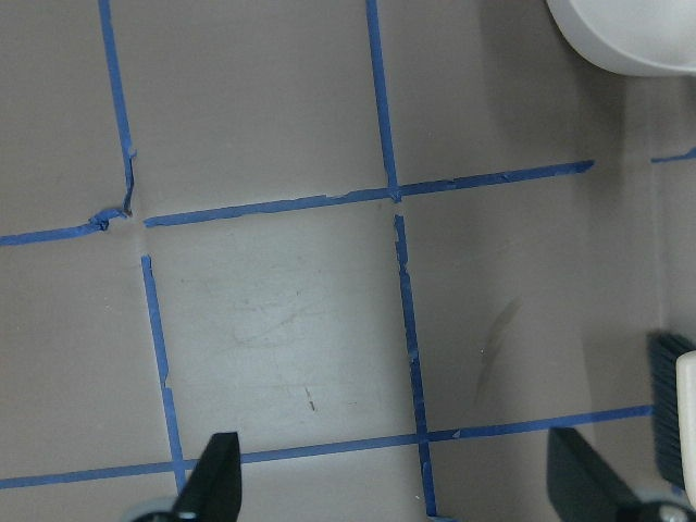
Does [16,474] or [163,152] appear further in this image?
[16,474]

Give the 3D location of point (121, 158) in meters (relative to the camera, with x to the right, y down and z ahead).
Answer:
(-0.212, -0.097, 0.466)

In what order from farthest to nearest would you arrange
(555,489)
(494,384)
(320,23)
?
(494,384)
(320,23)
(555,489)

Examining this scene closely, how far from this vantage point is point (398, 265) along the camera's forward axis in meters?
0.47

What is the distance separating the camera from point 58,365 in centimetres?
48.5

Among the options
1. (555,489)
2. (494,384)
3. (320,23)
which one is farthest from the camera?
(494,384)

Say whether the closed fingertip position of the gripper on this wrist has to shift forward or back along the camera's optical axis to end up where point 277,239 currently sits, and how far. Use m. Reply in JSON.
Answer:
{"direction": "forward", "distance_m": 0.311}

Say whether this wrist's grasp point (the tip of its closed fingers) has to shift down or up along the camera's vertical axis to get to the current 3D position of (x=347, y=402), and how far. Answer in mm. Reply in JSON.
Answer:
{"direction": "down", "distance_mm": 77}

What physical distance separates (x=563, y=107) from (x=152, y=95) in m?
0.37

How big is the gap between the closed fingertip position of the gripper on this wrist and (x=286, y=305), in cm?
32.6

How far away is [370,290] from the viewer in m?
0.47

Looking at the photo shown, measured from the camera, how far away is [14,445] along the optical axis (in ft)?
1.62

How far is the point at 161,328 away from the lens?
0.48 meters

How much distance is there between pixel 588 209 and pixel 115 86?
0.45 metres

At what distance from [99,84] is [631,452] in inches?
24.02

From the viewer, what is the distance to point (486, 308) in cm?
47.5

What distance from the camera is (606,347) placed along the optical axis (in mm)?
477

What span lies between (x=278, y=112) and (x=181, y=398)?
0.942 feet

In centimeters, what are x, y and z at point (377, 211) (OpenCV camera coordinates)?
(2.5, -4.8, 46.8)

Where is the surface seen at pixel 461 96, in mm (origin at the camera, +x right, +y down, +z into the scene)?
(100, -151, 458)

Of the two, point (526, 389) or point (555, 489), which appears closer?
point (555, 489)

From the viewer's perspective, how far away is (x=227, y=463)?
130 millimetres

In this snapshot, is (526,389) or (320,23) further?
(526,389)

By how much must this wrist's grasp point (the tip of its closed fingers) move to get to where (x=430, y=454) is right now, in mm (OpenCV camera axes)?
(64, 128, 330)

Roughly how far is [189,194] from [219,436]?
0.36 meters

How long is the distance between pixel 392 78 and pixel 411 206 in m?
0.12

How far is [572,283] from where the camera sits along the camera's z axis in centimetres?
47.2
